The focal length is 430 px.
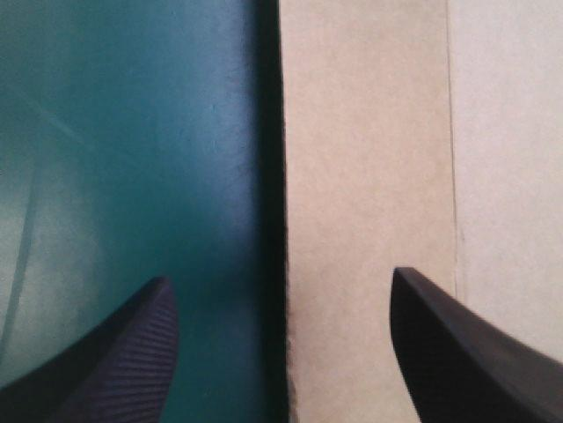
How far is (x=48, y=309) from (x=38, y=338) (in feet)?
0.041

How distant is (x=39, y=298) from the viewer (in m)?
0.184

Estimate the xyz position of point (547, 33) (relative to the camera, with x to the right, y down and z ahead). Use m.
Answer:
(0.144, -0.083, 0.235)

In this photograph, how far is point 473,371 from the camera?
7.4 cm

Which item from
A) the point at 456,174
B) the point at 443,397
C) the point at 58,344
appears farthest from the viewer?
the point at 456,174

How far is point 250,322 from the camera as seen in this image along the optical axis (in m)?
0.199

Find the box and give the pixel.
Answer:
(369, 176)

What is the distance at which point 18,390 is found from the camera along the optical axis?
2.70 inches

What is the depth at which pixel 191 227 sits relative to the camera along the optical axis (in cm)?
19.7

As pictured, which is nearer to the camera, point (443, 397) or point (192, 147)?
point (443, 397)

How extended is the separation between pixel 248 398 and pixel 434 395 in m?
0.125

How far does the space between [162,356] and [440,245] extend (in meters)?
0.146

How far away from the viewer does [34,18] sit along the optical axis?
0.191 meters

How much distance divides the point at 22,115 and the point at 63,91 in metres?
0.020

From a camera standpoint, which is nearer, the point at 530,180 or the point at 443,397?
the point at 443,397

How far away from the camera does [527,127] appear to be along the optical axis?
230 mm

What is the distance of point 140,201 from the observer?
194 millimetres

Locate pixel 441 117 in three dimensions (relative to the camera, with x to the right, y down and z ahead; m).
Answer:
(0.079, -0.035, 0.212)
